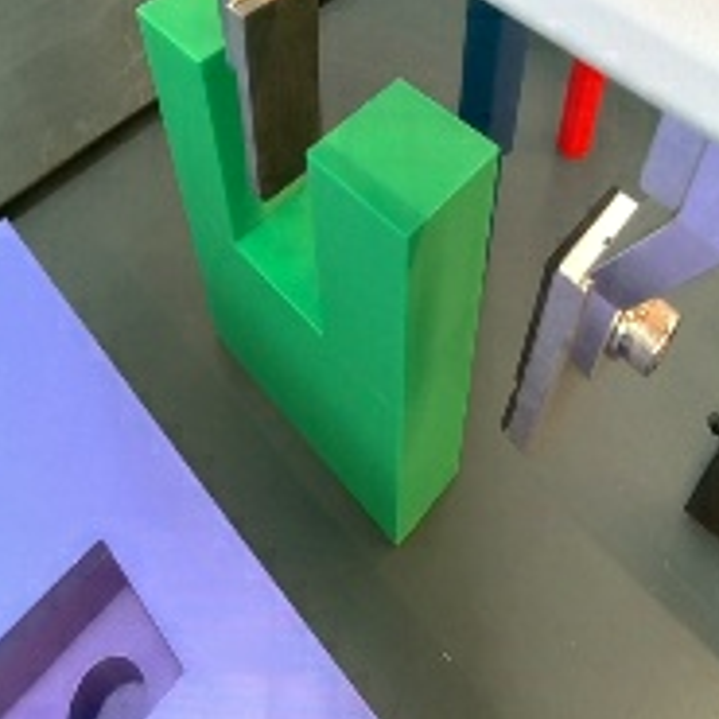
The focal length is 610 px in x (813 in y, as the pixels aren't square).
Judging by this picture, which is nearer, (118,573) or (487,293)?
(118,573)

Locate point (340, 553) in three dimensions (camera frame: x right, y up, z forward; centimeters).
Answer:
(-0.6, -4.7, 19.4)

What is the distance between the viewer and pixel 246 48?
150 mm

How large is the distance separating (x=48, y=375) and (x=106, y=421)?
0.023m

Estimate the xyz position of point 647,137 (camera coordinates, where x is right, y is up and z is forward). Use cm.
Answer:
(13.8, 8.0, 29.5)

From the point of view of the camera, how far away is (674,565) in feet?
0.621

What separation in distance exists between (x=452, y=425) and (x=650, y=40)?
0.397 feet

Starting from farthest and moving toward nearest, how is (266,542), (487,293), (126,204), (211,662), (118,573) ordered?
1. (126,204)
2. (487,293)
3. (266,542)
4. (118,573)
5. (211,662)

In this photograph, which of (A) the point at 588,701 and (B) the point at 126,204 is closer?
(A) the point at 588,701

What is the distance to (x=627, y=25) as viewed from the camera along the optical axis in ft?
0.224

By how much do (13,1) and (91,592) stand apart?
226 millimetres

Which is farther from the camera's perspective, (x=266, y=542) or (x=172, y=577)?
(x=266, y=542)

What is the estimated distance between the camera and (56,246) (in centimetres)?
26.8

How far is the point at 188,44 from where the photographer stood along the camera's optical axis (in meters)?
0.155

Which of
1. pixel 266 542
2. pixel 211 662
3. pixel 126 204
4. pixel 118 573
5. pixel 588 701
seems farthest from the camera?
pixel 126 204

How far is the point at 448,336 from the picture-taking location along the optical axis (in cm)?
15.2

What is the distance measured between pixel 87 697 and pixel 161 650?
0.021 meters

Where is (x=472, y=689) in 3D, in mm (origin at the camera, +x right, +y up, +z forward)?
(33, -72, 173)

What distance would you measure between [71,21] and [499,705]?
0.285 meters

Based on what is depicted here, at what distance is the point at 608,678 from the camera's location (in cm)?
17.3

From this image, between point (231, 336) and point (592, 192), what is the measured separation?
16.8cm

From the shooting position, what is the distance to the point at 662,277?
99mm

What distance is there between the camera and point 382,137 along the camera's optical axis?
0.134 m
